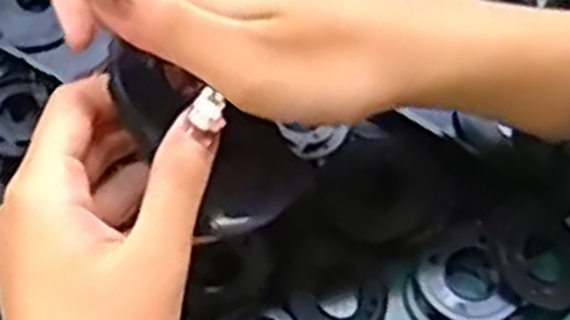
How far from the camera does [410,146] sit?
16.61 inches

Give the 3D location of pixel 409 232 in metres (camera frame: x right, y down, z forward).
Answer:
(0.051, 0.030, 0.411)

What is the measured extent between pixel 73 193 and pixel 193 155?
0.137 feet

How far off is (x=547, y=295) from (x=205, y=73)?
176 mm

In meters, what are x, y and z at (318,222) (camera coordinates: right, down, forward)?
(0.014, 0.026, 0.405)

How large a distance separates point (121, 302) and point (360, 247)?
0.135 metres

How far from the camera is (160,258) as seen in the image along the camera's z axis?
307 mm

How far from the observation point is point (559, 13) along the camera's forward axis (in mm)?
364

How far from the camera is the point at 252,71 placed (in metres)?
0.317

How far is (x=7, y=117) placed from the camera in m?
0.423

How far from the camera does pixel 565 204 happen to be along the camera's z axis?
42.5 centimetres

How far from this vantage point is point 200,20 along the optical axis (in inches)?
12.31

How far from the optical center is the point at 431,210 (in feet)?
1.365

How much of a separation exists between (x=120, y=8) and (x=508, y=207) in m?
0.202

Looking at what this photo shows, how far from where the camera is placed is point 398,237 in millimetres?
410

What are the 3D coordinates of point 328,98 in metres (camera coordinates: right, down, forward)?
(0.014, -0.020, 0.326)

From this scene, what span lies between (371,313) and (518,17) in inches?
5.06

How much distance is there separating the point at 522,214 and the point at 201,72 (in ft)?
0.570
